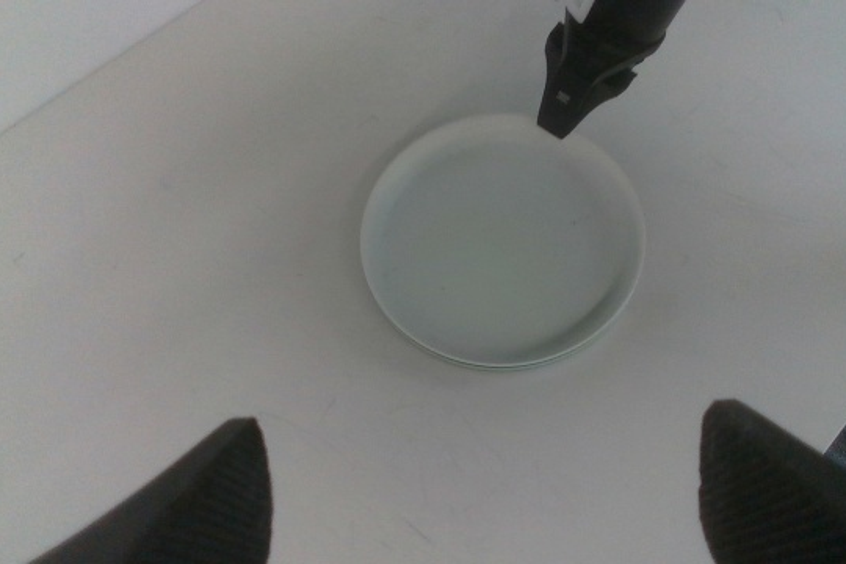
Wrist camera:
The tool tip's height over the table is 31.1 cm.
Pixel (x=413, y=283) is 0.0 cm above the table.
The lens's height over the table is 43.0 cm.
